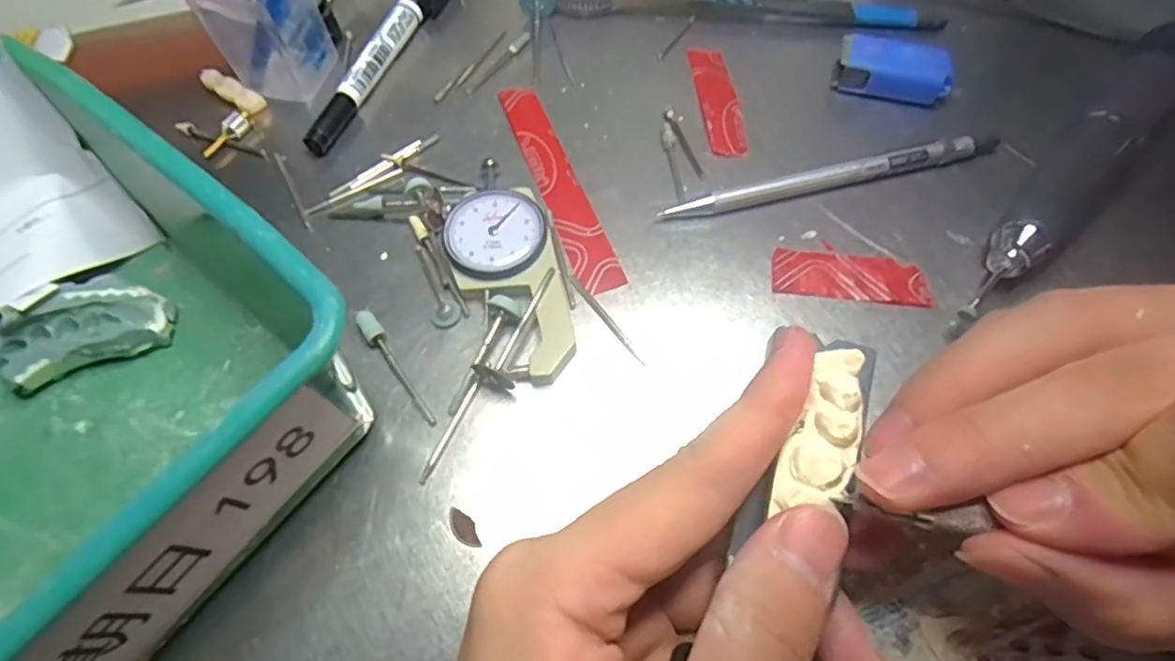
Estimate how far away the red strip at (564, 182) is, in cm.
24.8
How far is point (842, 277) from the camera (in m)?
0.22
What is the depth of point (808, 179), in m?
0.24
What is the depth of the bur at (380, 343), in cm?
20.8
